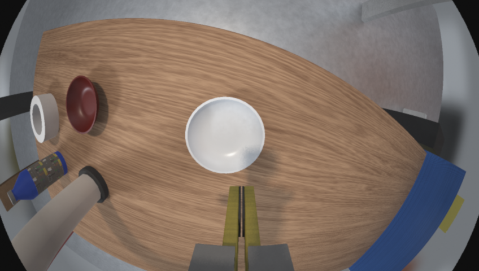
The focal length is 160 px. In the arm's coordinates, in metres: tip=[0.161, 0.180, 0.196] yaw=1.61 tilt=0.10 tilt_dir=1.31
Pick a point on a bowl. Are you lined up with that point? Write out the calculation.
Bowl: pixel (225, 135)
Spot straight below the gripper: (233, 138)
Error right in the image ≈ -0.012 m
Error up in the image ≈ 0.006 m
Image right, in the arm's axes = (cos(yaw), sin(yaw)) = (cos(1.61), sin(1.61)) = (-0.039, 0.999)
Image up, in the arm's axes = (-sin(yaw), cos(yaw)) = (-0.999, -0.039)
Move = error right × image right + error up × image up = -0.012 × (-0.039, 0.999) + 0.006 × (-0.999, -0.039) = (-0.006, -0.012) m
Target = tip + move = (0.161, 0.180) + (-0.006, -0.012) = (0.155, 0.168) m
Length of the move = √((-0.006)² + (-0.012)²) = 0.013 m
Lined up (within 0.02 m)? 0.013 < 0.02, so yes
